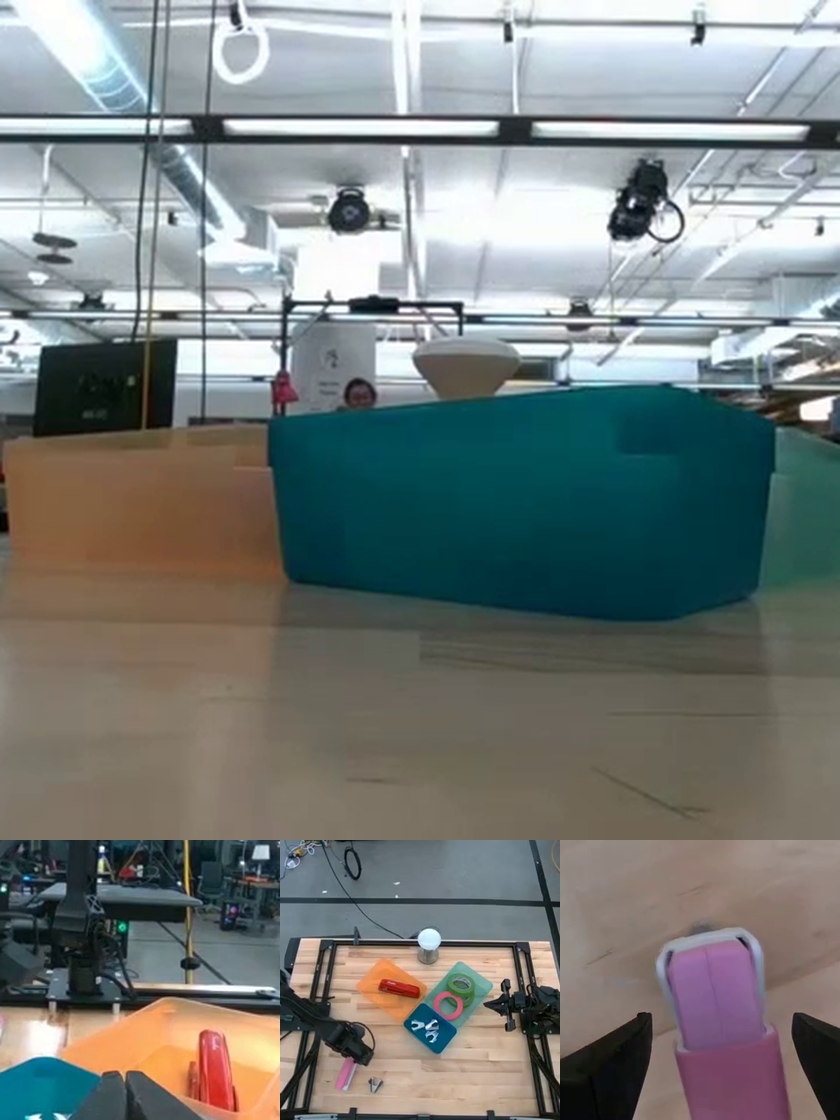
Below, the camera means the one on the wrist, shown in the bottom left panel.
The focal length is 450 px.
> What distance is the spot at pixel (85, 892) from the camera at?
709 mm.
> distance camera the spot at pixel (29, 980)
544 mm.
> between the spot at pixel (80, 1093) and the spot at pixel (224, 1067) which is further from camera
The spot at pixel (224, 1067).
> For the log: distance between the spot at pixel (224, 1067) and the spot at pixel (234, 890)?
4586 mm.
> Taking depth into account, what's the distance between the spot at pixel (211, 846) and the spot at pixel (80, 1093)?
4628 mm.
> From where this photo was taken, how far away is the spot at pixel (234, 890)?
4844 mm.
